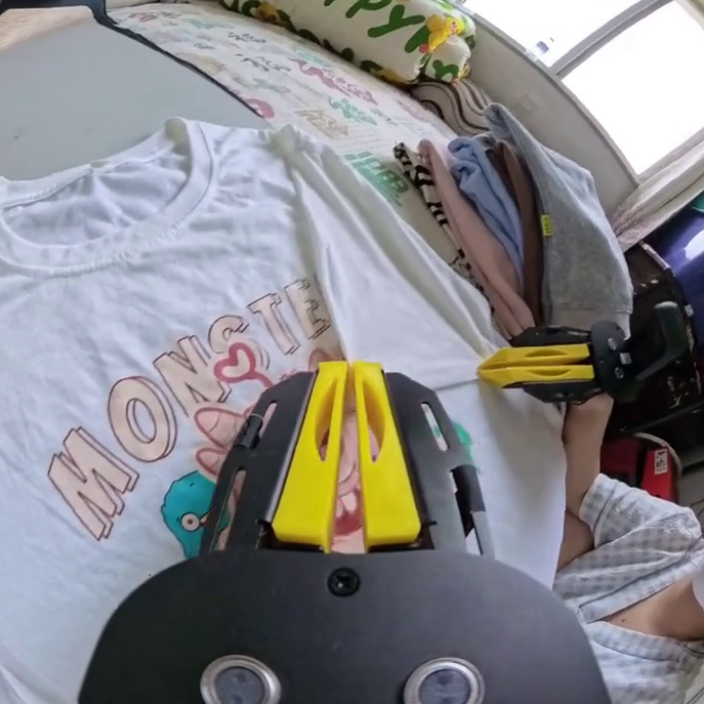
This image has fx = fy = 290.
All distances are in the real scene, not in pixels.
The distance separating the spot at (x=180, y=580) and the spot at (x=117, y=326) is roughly 5.1 inches.
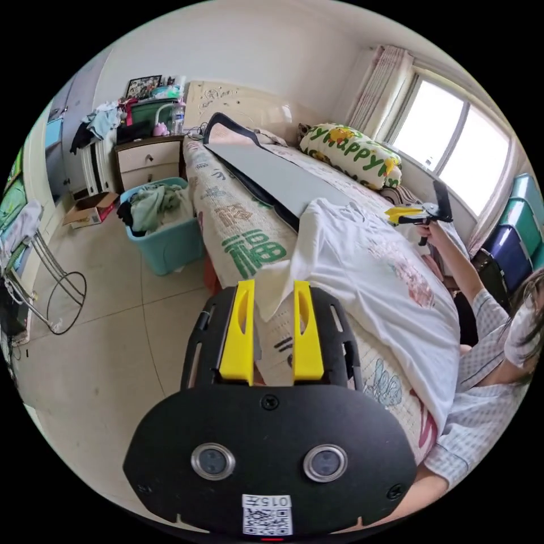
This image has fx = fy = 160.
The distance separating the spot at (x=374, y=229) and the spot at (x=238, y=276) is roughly 17.9 inches.
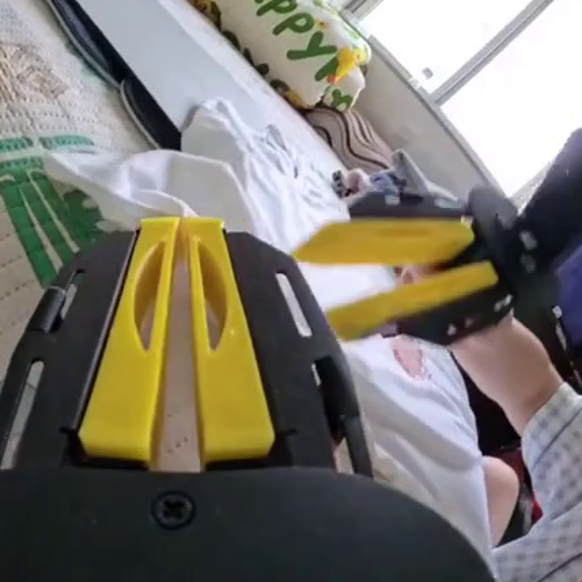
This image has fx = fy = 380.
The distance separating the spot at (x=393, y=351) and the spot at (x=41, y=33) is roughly 18.5 inches.
